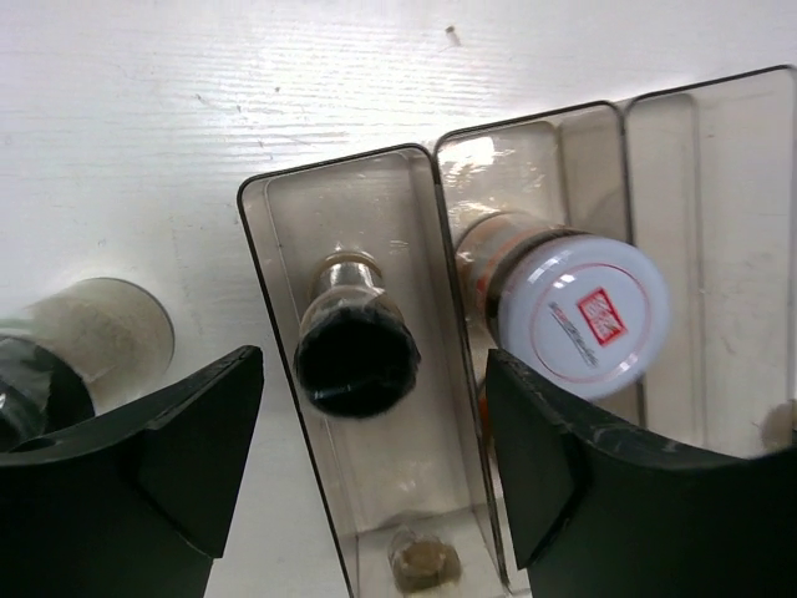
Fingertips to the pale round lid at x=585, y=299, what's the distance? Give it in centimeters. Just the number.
8.1
